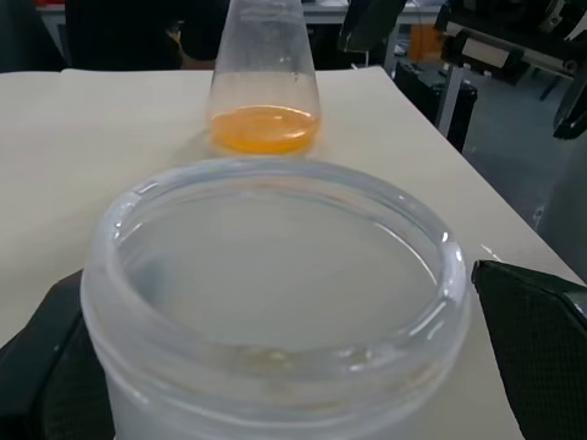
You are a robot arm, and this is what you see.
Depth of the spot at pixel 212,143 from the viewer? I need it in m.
0.439 meters
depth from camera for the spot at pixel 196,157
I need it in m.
0.414 meters
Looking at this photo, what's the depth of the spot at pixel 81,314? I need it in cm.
6.8 centimeters
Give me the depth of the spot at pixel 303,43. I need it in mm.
391 millimeters
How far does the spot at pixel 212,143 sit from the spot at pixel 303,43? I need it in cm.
11.8 centimeters
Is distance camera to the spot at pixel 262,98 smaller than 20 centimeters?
No
